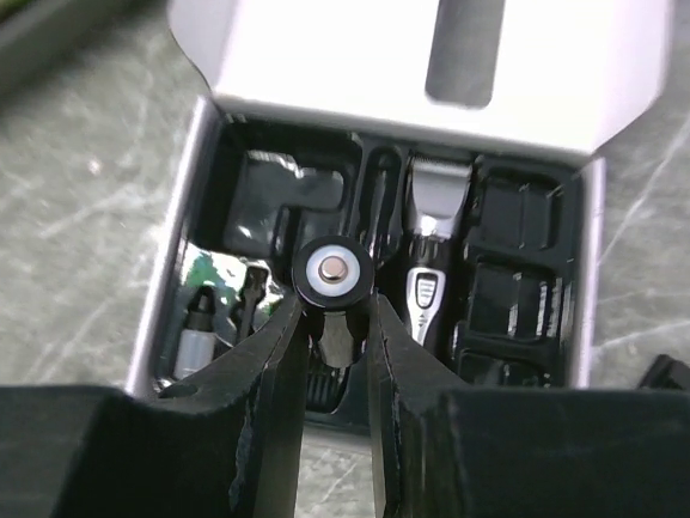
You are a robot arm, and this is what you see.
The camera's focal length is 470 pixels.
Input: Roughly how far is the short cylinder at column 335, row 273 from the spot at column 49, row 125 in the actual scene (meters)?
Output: 0.39 meters
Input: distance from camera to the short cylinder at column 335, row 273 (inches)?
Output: 4 inches
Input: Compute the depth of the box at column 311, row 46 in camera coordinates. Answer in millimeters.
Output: 322 millimeters
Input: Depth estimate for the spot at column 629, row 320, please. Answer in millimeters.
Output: 340 millimeters
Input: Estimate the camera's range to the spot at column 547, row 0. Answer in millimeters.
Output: 307 millimeters
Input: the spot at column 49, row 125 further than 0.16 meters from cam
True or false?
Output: true
